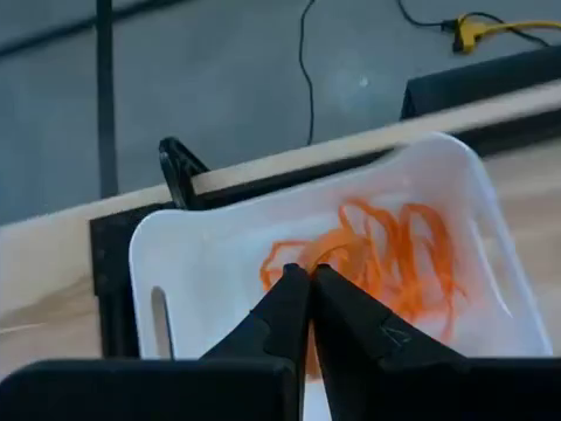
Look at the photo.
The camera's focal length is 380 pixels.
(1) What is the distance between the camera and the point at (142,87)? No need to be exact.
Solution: approximately 1.40m
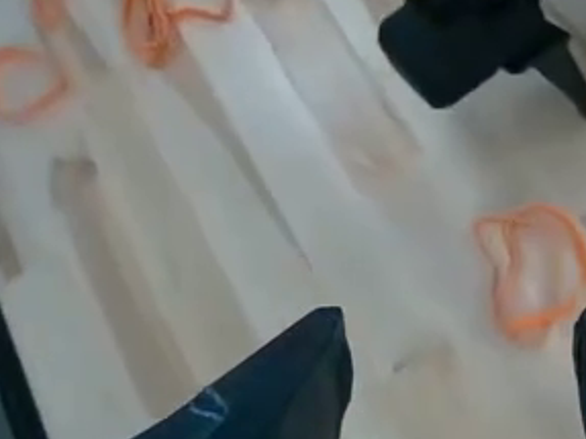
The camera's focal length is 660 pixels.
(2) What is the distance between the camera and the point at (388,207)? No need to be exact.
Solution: approximately 0.36m
